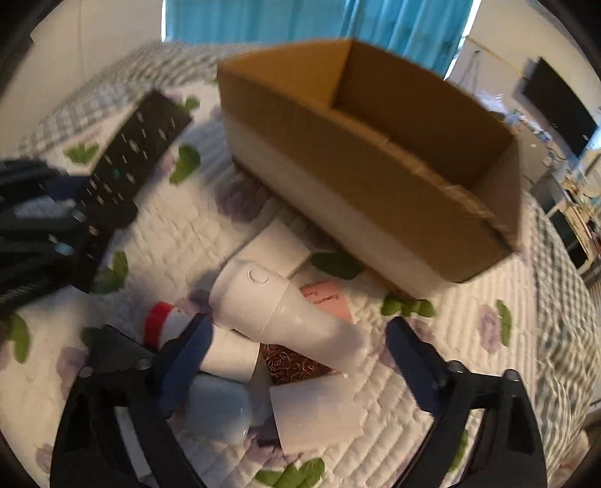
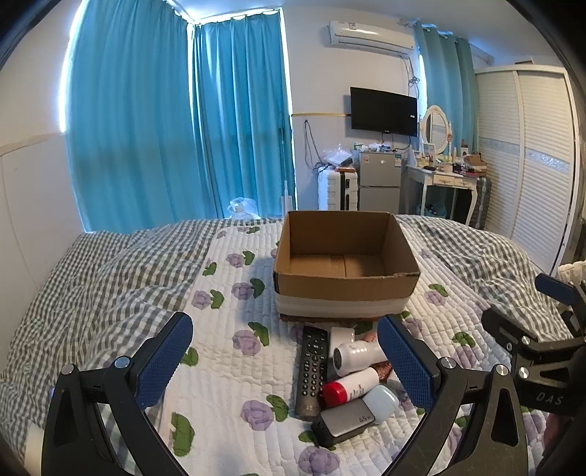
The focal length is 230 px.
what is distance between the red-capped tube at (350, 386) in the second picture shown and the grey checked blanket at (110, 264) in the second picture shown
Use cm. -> ~54.3 centimeters
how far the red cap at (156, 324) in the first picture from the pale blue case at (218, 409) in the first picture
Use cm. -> ~6.4 centimeters
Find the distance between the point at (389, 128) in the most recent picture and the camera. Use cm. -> ~179.7 centimeters
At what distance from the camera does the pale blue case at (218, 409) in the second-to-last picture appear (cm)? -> ~11.1 centimeters
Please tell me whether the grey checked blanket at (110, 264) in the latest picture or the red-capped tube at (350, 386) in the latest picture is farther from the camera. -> the grey checked blanket
